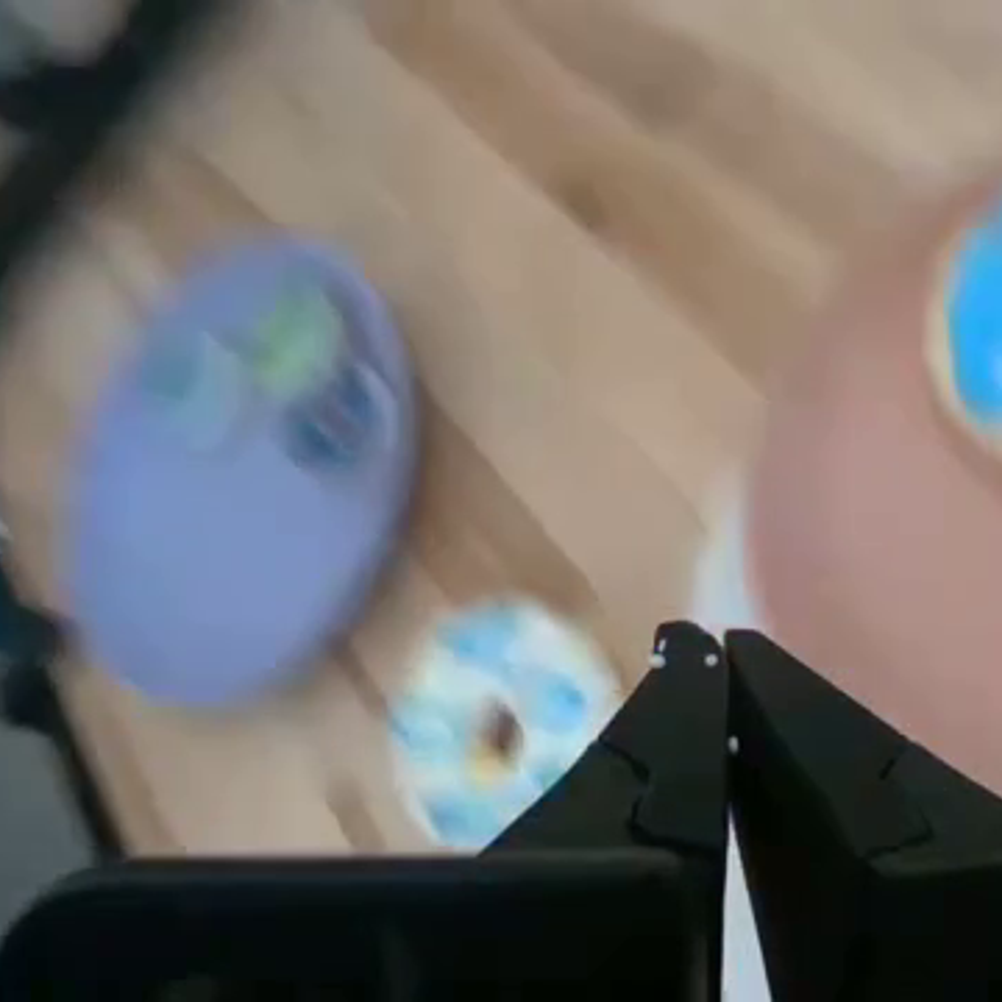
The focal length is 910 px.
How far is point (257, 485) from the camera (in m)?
0.387
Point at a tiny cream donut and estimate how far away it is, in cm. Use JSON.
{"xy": [505, 705], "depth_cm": 27.9}
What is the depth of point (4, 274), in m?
0.521
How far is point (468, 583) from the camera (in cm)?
33.3
